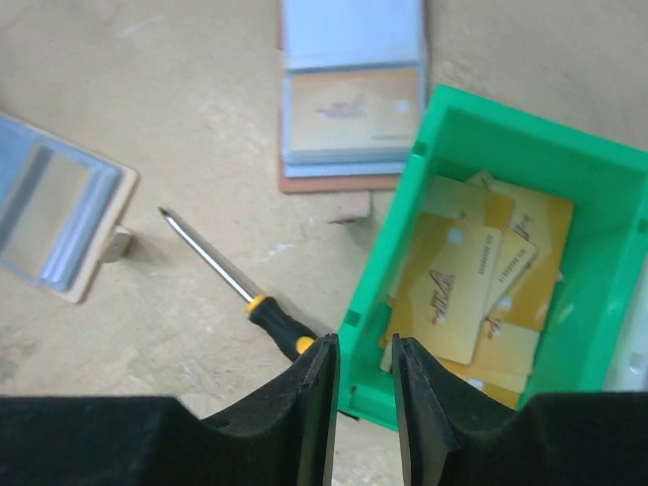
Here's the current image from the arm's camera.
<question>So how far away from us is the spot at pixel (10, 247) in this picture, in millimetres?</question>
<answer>335 mm</answer>
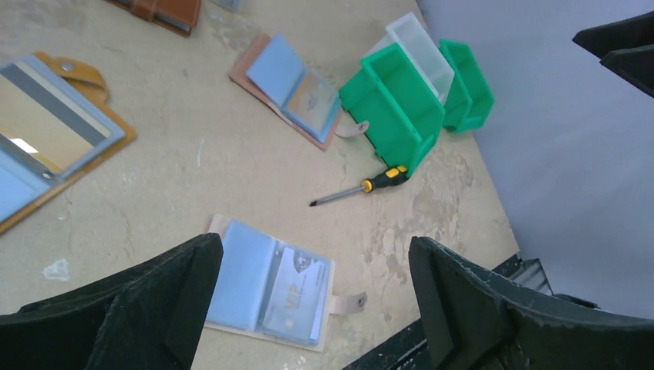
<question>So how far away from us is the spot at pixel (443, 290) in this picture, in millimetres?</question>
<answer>107 mm</answer>
